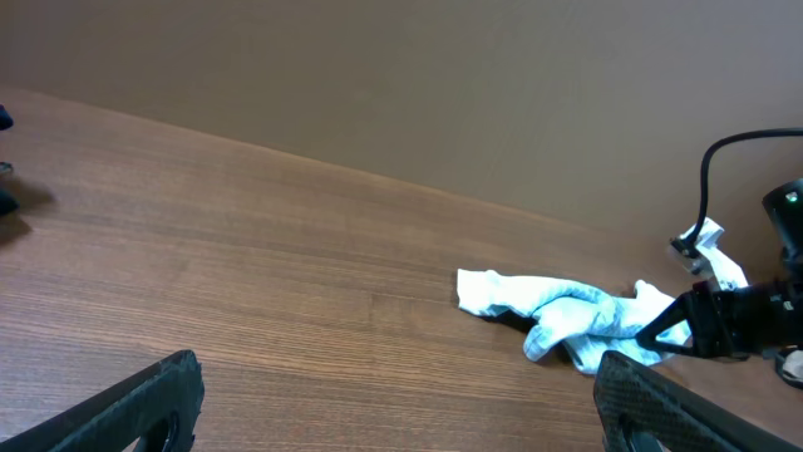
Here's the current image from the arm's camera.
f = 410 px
<question>how far to the garment at pixel [590, 319] from the fingertips
Use m. Format: JSON</question>
<answer>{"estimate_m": 0.345}</answer>
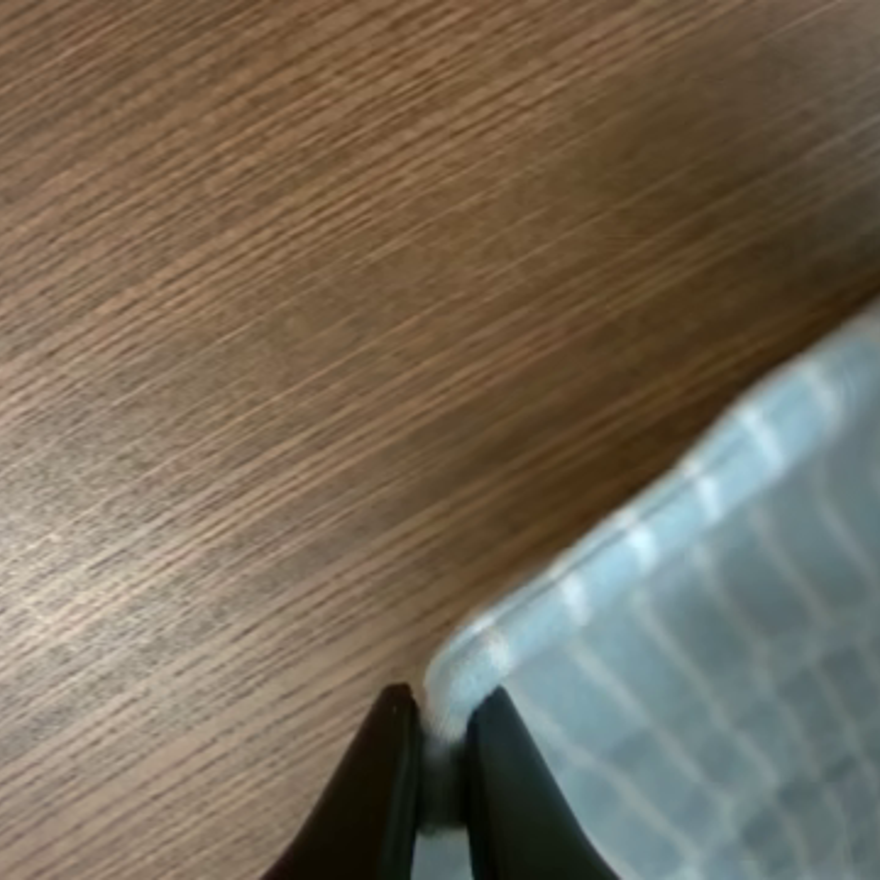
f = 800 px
<question>how far to the striped cloth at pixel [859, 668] from the fingertips
Use m. Format: JSON</question>
<answer>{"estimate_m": 0.092}</answer>
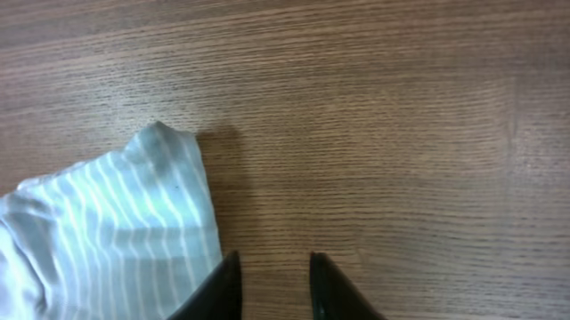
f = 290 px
<question>how far to the striped cloth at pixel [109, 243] from the fingertips
Use m. Format: JSON</question>
<answer>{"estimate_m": 0.122}</answer>
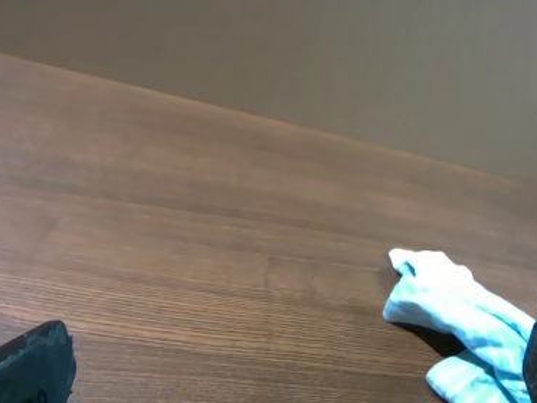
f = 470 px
<question>how far to the striped cloth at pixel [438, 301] from the fingertips
Use m. Format: JSON</question>
<answer>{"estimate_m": 0.277}</answer>
